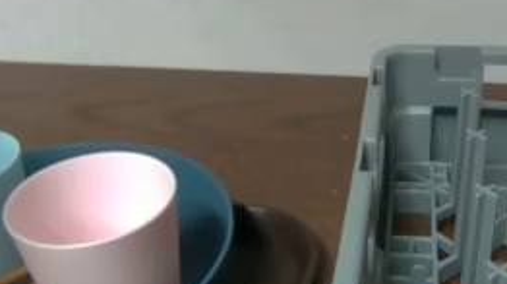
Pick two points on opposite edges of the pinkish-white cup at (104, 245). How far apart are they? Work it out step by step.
Real span ≈ 6.5 cm
Edge pixels: (35, 280), (175, 210)
Apparent span = √((175 − 35)² + (280 − 210)²) = 157 px
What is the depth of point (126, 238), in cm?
25.9
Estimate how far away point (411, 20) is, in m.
0.574
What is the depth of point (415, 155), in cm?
43.4
